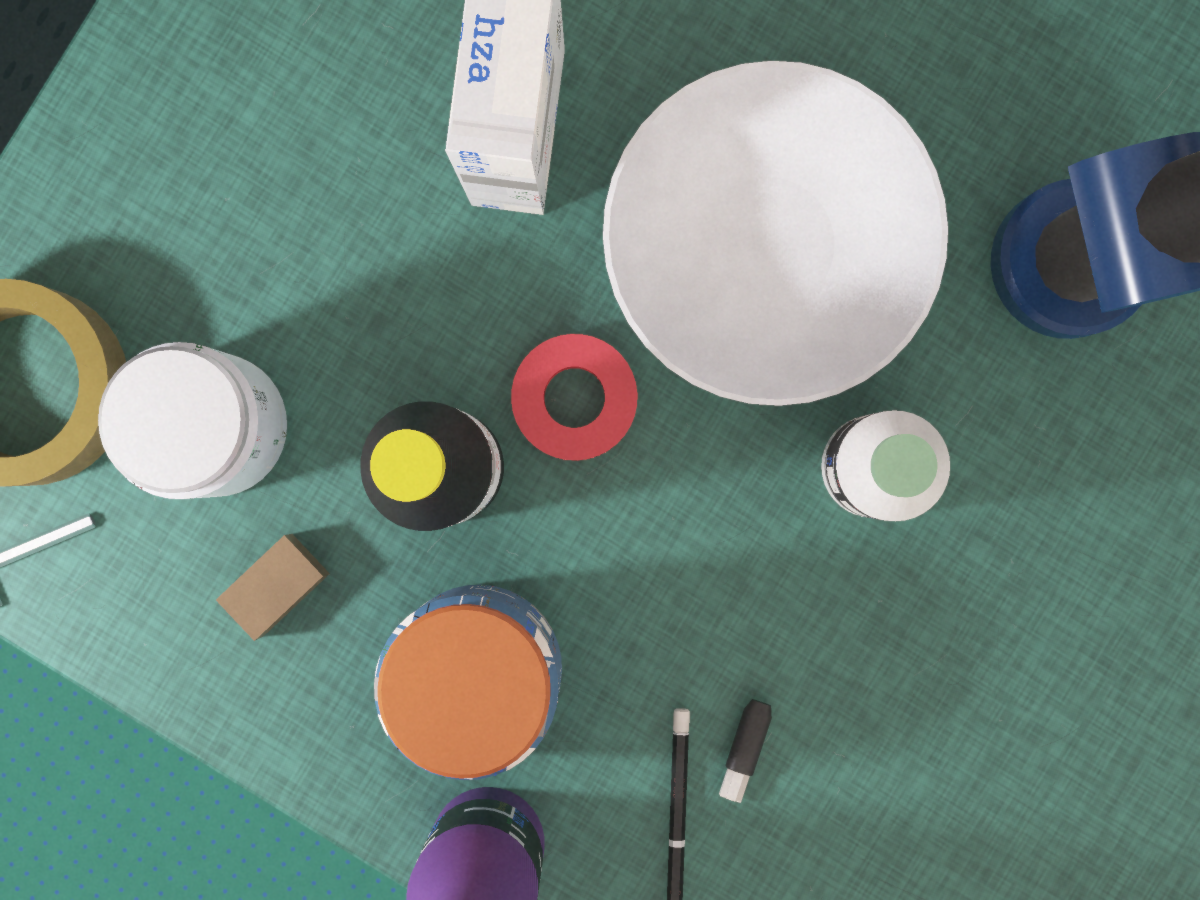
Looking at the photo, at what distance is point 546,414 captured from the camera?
1.065 meters

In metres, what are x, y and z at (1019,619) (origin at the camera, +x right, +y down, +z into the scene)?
(0.221, 0.090, 1.083)

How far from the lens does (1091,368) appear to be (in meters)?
1.085

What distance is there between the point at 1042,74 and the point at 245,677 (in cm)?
52.8

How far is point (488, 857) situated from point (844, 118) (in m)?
0.417

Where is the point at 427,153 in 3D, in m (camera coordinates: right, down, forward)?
(-0.091, -0.157, 1.086)

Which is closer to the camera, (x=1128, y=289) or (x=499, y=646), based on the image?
(x=1128, y=289)

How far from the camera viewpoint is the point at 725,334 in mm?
1074

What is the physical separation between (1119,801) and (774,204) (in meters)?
0.364

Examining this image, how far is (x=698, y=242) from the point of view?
1.081m

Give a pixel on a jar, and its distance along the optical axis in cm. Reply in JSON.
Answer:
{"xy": [469, 682], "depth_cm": 96.0}

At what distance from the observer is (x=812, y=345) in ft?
3.511

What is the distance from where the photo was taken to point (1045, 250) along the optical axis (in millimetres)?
1027

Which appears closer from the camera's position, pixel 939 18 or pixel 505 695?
pixel 505 695

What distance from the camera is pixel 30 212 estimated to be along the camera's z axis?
3.561 feet

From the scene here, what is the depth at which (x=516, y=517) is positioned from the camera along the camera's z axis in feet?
3.555

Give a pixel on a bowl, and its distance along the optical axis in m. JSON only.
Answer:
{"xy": [775, 233], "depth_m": 1.081}

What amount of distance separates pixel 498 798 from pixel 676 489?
186mm

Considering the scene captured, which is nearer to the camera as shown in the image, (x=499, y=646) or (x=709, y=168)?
(x=499, y=646)
